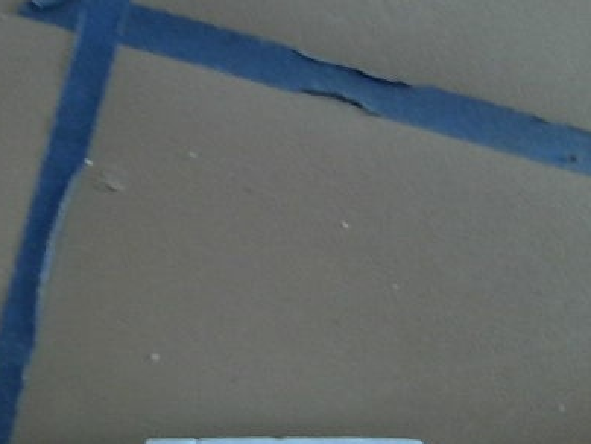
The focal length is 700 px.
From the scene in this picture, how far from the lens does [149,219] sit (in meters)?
0.16

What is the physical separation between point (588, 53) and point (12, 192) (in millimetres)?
135

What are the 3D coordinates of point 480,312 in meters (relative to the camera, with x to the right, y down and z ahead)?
(0.042, 0.021, 0.165)

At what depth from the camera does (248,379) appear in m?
0.16

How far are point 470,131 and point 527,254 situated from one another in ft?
0.10

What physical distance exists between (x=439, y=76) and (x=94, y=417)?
110 mm

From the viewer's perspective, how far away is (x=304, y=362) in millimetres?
161

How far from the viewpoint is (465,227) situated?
0.541 feet

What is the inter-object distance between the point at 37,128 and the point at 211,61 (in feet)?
0.14

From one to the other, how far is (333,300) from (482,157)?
0.05 metres

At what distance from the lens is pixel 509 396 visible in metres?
0.17

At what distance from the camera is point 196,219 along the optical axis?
6.24 inches

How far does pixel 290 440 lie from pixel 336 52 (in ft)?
0.29

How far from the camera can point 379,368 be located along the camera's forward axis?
163 mm

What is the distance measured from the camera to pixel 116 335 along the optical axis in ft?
0.51

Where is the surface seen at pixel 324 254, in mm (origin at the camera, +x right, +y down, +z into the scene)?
(6, 7, 161)

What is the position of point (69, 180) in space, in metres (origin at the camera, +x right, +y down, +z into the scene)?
(-0.051, -0.010, 0.156)

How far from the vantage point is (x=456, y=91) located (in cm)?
16.5
